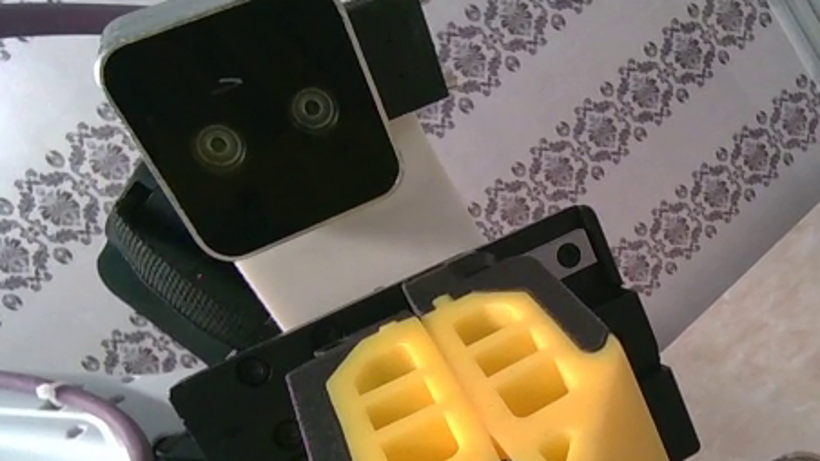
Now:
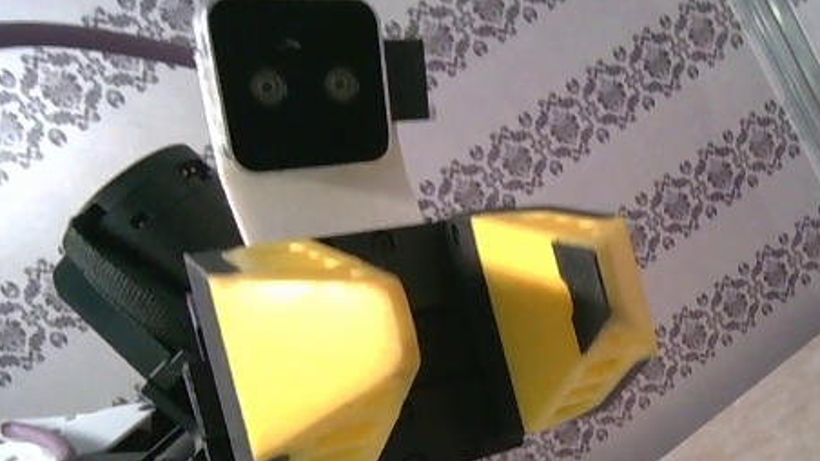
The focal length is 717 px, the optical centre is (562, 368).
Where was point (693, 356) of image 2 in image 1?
[677, 252]
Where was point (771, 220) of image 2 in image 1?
[747, 98]
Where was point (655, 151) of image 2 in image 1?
[617, 35]
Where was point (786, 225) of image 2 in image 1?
[763, 103]
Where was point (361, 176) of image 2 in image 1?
moved
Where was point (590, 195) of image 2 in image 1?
[550, 93]
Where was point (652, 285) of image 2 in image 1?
[627, 181]
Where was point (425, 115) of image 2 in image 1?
moved
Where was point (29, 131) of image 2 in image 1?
out of view
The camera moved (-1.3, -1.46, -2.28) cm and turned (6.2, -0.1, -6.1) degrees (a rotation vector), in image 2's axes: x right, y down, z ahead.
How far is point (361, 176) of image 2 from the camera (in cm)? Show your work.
In image 1: it moved, so can't triangulate
Depth ≈ 19.6 cm
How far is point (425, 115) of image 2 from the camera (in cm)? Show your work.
In image 1: it moved, so can't triangulate
Depth ≈ 21.1 cm
